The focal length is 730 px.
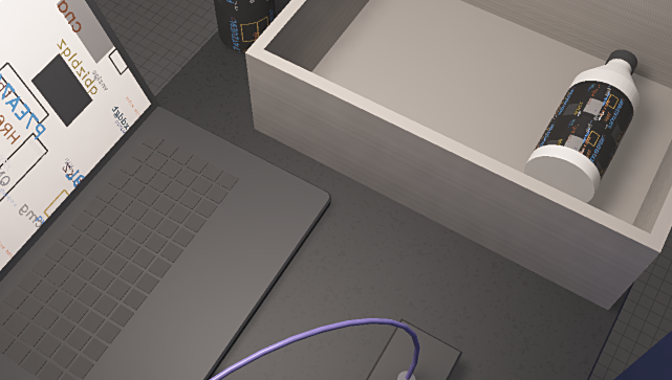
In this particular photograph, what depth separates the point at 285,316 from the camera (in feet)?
2.23

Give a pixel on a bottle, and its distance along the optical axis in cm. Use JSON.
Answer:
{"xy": [587, 128], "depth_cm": 71.2}

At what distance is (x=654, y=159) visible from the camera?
780 millimetres

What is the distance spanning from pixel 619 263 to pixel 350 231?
0.813 feet

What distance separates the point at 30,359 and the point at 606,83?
23.91 inches

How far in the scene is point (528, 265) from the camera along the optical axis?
0.71 m

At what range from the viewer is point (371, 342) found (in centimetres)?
66.9

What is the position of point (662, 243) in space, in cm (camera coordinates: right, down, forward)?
(26.1, 4.3, 59.5)

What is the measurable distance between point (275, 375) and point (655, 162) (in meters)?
0.45

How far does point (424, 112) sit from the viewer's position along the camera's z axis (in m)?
0.81

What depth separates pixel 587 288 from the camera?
0.68m

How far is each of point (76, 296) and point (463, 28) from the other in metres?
0.53

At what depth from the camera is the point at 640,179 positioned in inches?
30.19

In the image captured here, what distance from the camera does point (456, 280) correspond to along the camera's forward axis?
705 mm

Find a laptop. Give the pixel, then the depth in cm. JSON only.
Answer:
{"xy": [66, 220], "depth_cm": 71.4}

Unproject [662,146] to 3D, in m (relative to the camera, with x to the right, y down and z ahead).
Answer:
(0.345, -0.046, 0.790)
